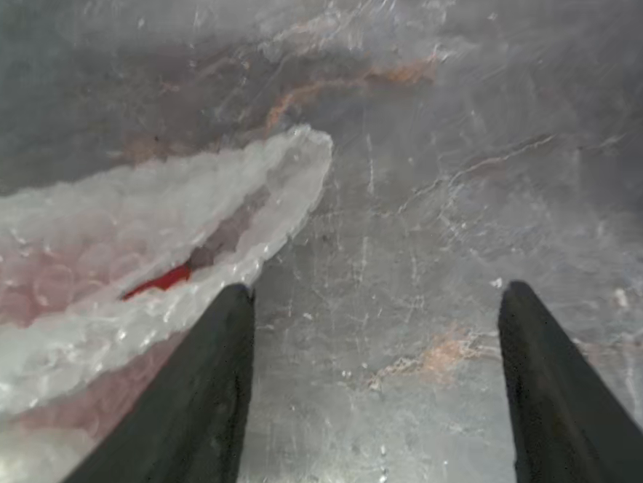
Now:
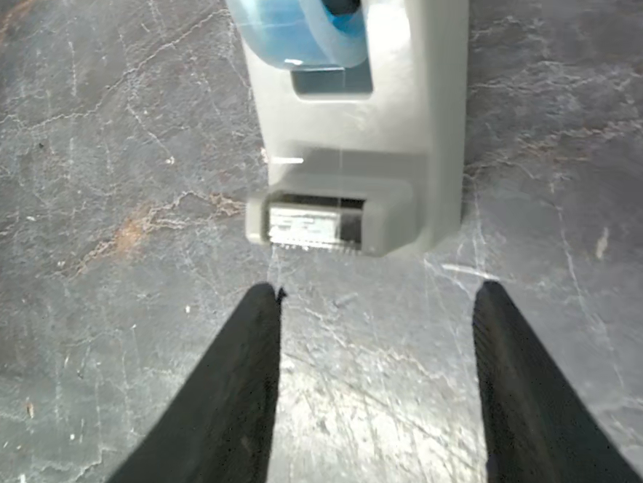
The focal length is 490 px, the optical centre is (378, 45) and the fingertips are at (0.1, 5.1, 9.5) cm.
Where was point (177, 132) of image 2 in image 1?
[506, 253]
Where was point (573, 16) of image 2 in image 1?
out of view
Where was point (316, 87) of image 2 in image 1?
out of view
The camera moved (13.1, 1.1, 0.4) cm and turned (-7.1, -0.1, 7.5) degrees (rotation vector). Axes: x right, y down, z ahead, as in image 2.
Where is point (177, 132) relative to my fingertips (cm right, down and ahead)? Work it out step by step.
Match in image 1: (506, 253)
Lens distortion: small
With the camera's turn undone = (506, 253) rotated by (7.1, 0.1, -7.5) degrees = (523, 167)
Disparity in x = 523 - 177 = 346 px
Pixels from centre = 523 - 378 = 145 px
Depth = (focal length * move right - pixels from centre * move ahead) / disparity = (490 * 13.1 - 145 * 0.4) / 346 = (6419 - 58) / 346 = 6361 / 346 = 18.4 cm
Right of the camera: about -7.5 cm
Down from the camera: about 3.1 cm
From the fingertips = (right, down, depth) - fingertips = (-7.5, 3.1, 18.4) - (0.1, 5.1, 9.5) = (-7.6, -2.0, 8.9) cm
Between the fingers? no
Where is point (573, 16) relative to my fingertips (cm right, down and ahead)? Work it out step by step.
Match in image 1: out of view, so can't triangulate
Depth by eye: about 13.9 cm
Right of the camera = (x - centre x) * depth / focal length = (573 - 378) * 13.9 / 490 = 5.5 cm
Down from the camera = (y - centre y) * depth / focal length = (16 - 45) * 13.9 / 490 = -0.8 cm
From the fingertips = (right, down, depth) - fingertips = (5.5, -0.8, 13.9) - (0.1, 5.1, 9.5) = (5.4, -5.9, 4.4) cm
Between the fingers? no
